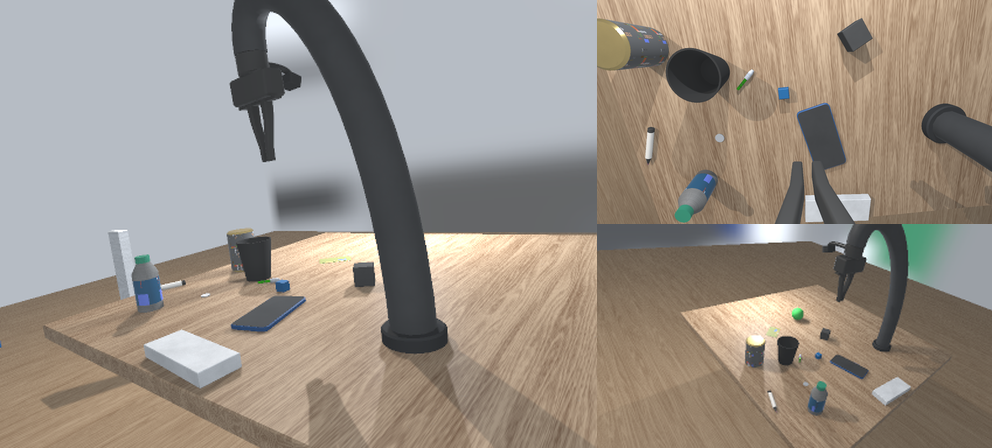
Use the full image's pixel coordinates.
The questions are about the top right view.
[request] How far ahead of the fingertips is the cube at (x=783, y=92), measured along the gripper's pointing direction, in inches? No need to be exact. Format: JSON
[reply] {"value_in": 10}
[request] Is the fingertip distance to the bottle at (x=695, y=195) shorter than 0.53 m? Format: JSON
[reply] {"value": true}
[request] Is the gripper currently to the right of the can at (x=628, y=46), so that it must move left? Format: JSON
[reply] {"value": true}
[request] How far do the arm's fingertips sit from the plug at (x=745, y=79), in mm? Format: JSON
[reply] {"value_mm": 292}
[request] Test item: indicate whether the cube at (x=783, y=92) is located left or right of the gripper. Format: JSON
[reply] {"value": "left"}
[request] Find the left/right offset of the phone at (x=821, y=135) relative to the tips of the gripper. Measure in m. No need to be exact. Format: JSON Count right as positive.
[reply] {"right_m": 0.05}
